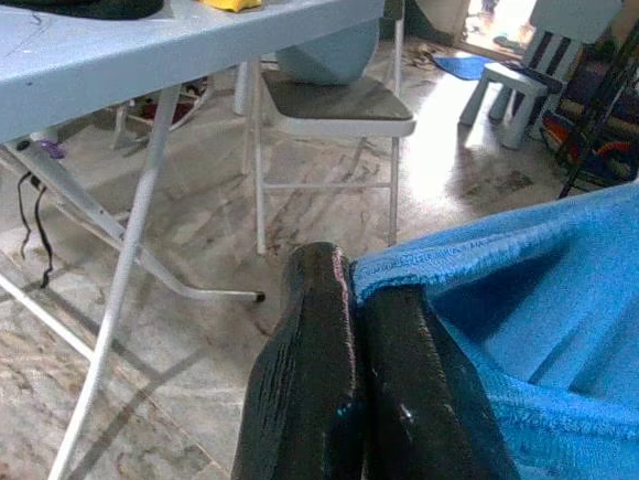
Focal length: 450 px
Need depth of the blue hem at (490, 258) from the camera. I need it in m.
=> Estimated at 0.081 m.
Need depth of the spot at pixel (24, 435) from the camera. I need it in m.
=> Estimated at 0.823 m.
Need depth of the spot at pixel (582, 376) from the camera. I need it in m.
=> Estimated at 0.102 m.
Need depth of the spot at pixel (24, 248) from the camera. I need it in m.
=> Estimated at 1.174 m.
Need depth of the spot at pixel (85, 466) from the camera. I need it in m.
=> Estimated at 0.796 m.
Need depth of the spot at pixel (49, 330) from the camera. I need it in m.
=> Estimated at 0.997 m.
